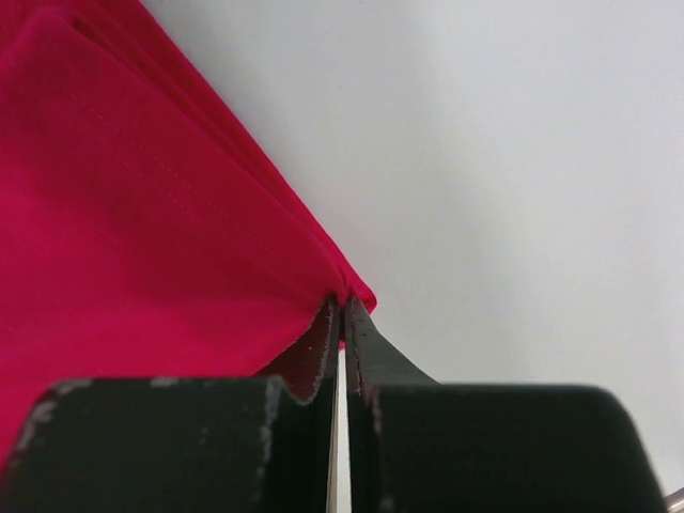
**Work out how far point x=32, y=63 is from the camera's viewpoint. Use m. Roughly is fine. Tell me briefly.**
It's roughly 0.10 meters from the lens.

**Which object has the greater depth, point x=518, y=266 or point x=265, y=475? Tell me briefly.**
Point x=518, y=266 is deeper.

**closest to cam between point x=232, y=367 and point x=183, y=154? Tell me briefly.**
Should be point x=183, y=154.

